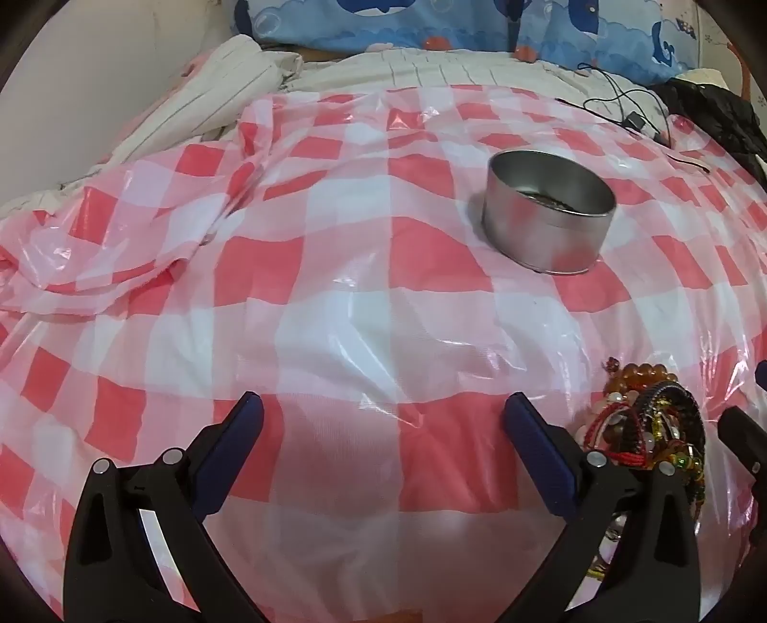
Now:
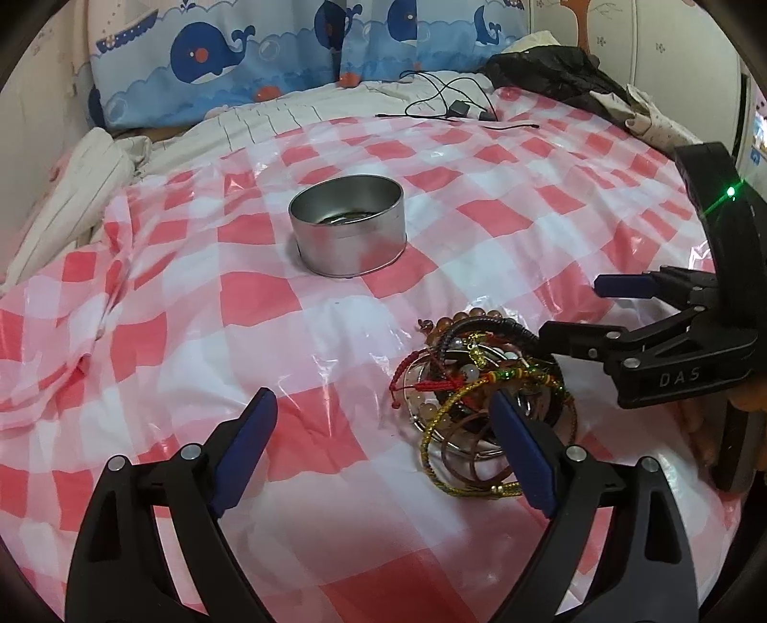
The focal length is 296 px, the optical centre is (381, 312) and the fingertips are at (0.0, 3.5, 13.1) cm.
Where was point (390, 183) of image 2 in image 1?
[601, 183]
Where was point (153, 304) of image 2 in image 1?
[289, 224]
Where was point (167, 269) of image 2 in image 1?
[315, 186]
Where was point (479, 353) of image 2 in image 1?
[660, 423]
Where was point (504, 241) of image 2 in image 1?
[689, 296]
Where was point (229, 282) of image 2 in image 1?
[402, 229]
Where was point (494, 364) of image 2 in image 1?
[665, 439]
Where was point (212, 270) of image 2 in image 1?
[380, 205]
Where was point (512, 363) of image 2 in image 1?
[679, 445]
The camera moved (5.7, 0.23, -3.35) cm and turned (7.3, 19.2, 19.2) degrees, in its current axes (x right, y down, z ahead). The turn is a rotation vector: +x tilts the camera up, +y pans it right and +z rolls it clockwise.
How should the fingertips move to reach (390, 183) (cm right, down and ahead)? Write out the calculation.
Same point in image 1: (601, 183)
Lens distortion: too large to triangulate
Estimated depth ≈ 25.1 cm
Right of the camera ≈ 0.8 cm
Down from the camera ≈ -11.7 cm
Offset = (right, down, depth) - fingertips = (0.8, -11.7, 25.1) - (0.0, 3.5, 13.1) = (0.8, -15.2, 12.0) cm
Would the fingertips close on that exact spot? no
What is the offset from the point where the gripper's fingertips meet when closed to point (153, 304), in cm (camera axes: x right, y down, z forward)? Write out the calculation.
Same point in image 1: (289, 224)
Lens distortion: too large to triangulate
Estimated depth ≈ 19.2 cm
Right of the camera ≈ -18.9 cm
Down from the camera ≈ -0.6 cm
Offset = (right, down, depth) - fingertips = (-18.9, -0.6, 19.2) - (0.0, 3.5, 13.1) = (-18.9, -4.1, 6.1) cm
Would the fingertips close on that exact spot? no
